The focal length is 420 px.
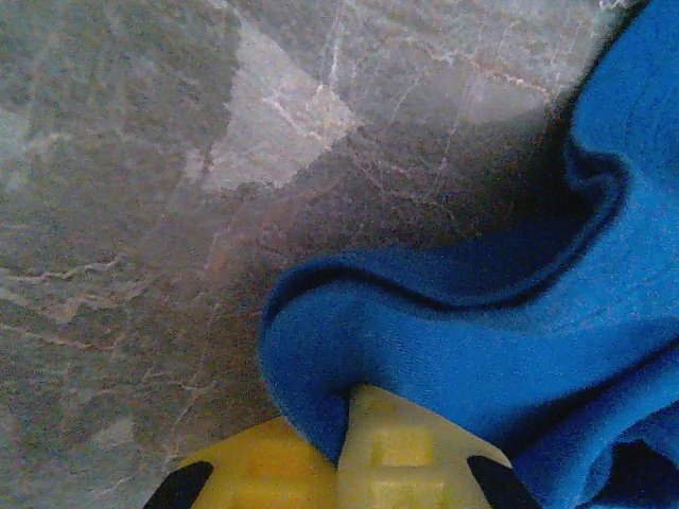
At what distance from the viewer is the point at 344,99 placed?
69 millimetres

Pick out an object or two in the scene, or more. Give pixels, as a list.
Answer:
- blue t-shirt [477,339]

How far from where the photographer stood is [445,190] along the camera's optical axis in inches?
3.30

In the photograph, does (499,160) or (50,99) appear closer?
(50,99)

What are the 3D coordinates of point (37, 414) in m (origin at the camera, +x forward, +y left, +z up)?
(0.067, 0.048, -0.026)

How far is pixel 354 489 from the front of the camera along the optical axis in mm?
56

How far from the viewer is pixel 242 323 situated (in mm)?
76

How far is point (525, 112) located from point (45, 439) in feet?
0.352

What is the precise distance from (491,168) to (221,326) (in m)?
0.063

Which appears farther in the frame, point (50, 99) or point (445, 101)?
point (445, 101)

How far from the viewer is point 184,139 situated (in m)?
0.061

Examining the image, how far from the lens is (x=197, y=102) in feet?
0.197

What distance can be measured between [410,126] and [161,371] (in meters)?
0.062

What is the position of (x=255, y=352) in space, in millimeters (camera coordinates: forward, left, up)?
(79, 15, -18)

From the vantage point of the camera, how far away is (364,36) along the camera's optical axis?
66mm

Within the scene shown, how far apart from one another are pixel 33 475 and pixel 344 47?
0.288 ft

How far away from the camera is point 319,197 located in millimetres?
73

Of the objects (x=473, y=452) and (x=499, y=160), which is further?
(x=499, y=160)
